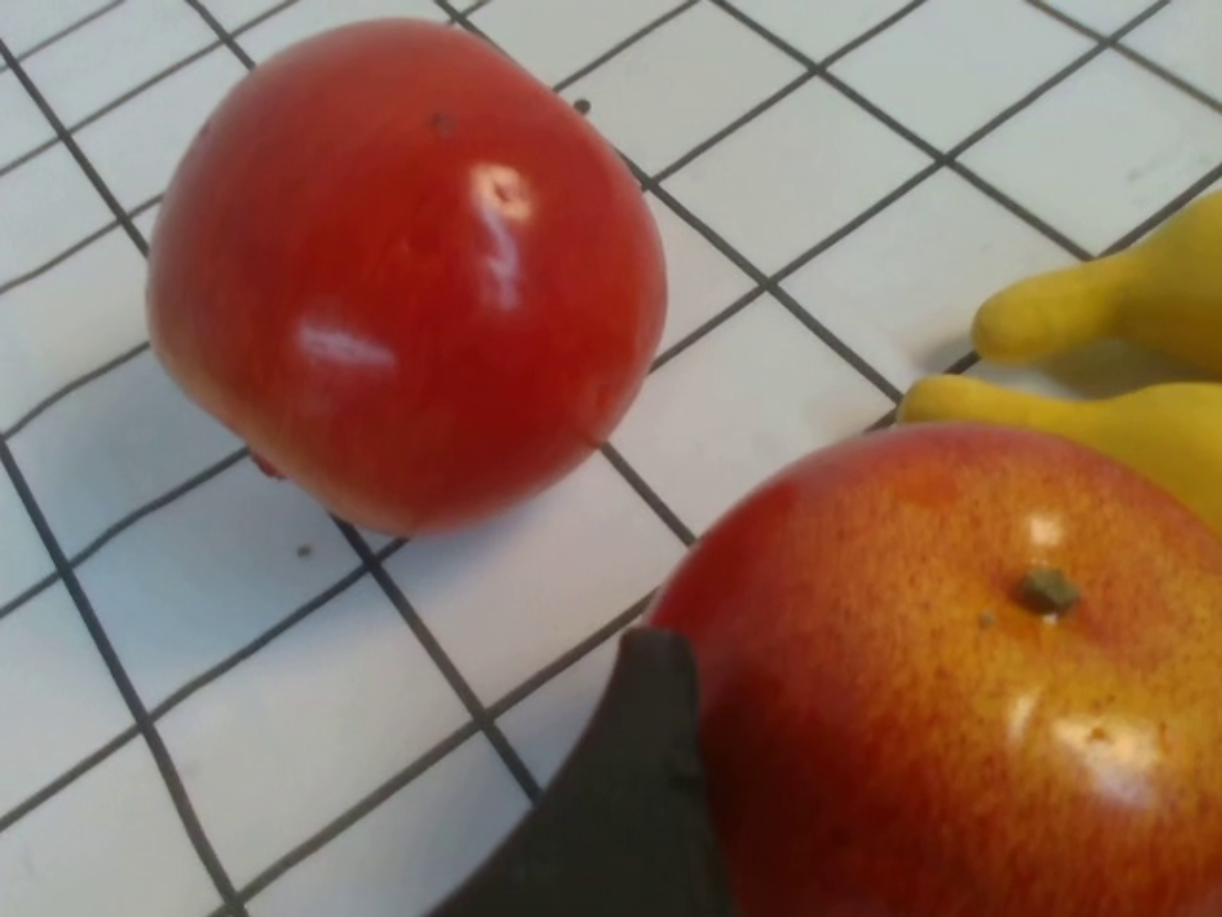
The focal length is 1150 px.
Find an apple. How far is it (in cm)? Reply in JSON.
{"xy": [409, 266], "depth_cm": 15.9}
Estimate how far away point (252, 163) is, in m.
0.163
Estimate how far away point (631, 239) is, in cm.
18.0
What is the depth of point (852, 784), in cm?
9.6
